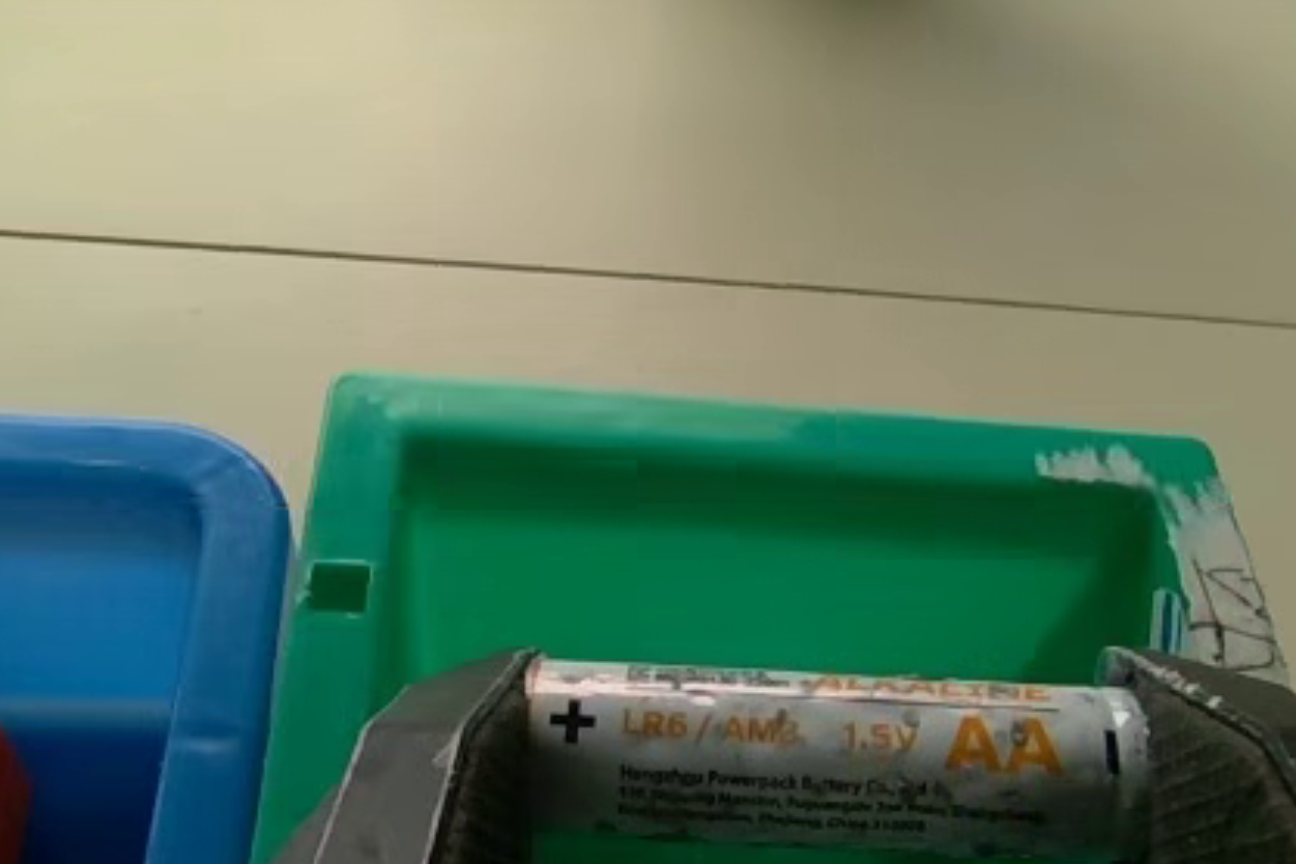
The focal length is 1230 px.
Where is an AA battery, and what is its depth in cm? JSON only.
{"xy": [840, 756], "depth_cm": 9.4}
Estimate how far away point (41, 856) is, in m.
0.19
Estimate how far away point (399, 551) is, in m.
0.16
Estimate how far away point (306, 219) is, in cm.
28.6
